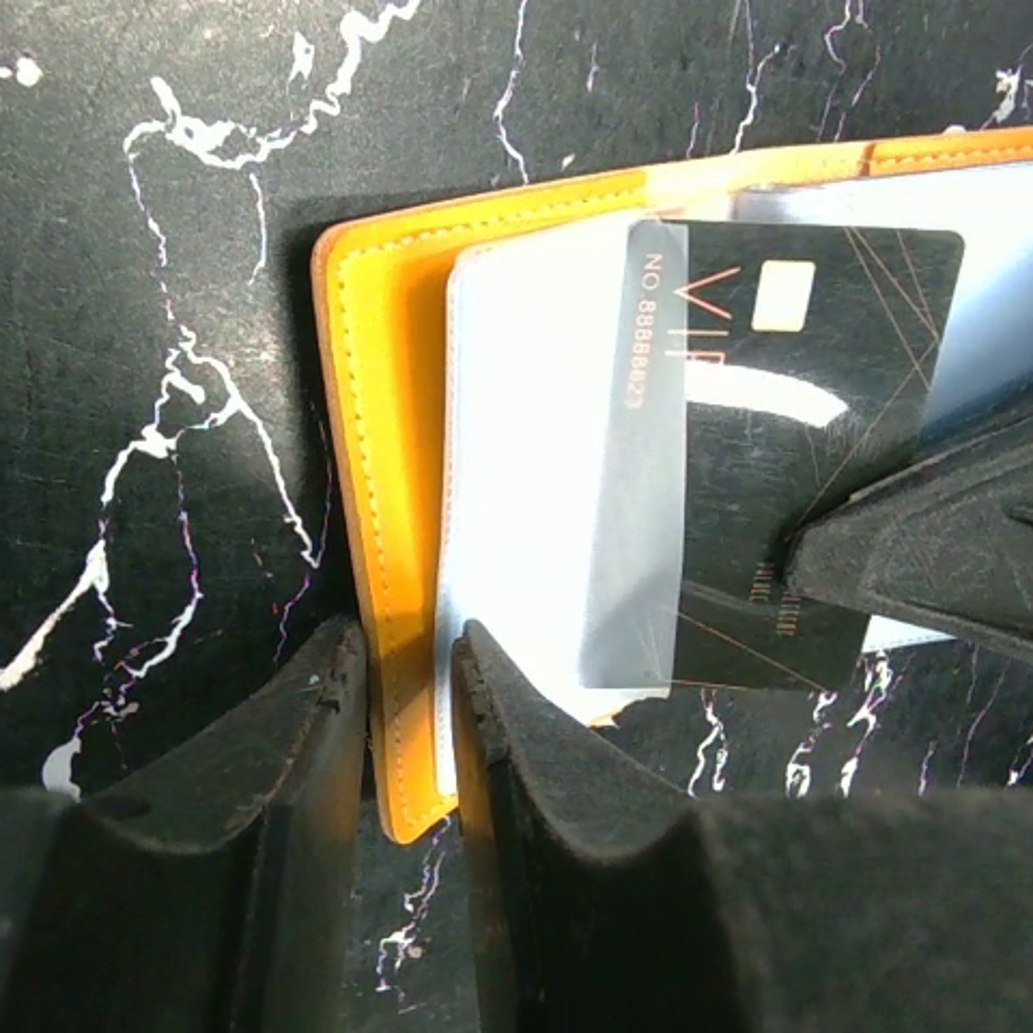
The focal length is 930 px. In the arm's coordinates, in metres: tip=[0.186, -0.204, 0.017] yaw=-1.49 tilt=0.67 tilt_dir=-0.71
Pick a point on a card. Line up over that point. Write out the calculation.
Card: pixel (814, 409)
Where the gripper would land: (403, 636)
Gap right in the picture ≈ 0.070 m
Gap up in the picture ≈ 0.032 m
Picture right, in the arm's axes = (cos(yaw), sin(yaw)) = (cos(-1.49), sin(-1.49)) = (0.081, -0.997)
Picture up, in the arm's axes = (-sin(yaw), cos(yaw)) = (0.997, 0.081)
Move = gap right * picture right + gap up * picture up = 0.070 * (0.081, -0.997) + 0.032 * (0.997, 0.081) = (0.038, -0.067) m
Target = tip + move = (0.186, -0.204) + (0.038, -0.067) = (0.224, -0.271) m
Distance to move = sqrt(0.038^2 + (-0.067)^2) = 0.077 m
Lined up to begin with (within 0.02 m)? 0.077 >= 0.02, so no
